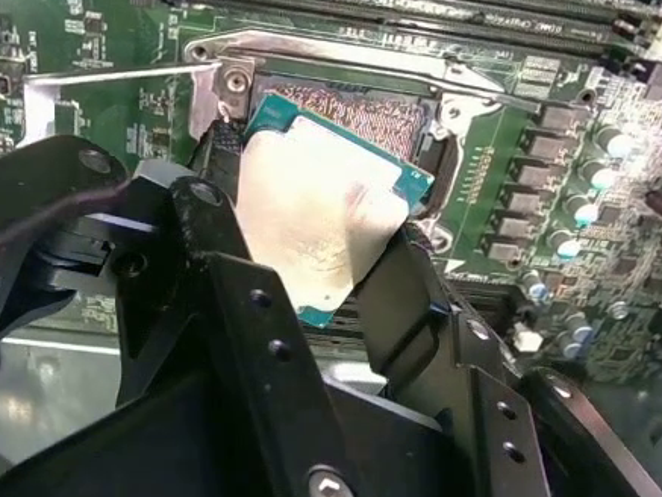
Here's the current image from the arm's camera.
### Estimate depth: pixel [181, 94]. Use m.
0.188

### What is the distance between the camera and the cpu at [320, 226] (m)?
0.145

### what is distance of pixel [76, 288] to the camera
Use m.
0.098

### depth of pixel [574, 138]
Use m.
0.210

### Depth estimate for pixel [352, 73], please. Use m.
0.188

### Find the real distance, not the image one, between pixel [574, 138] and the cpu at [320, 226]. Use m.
0.111

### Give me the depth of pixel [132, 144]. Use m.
0.195

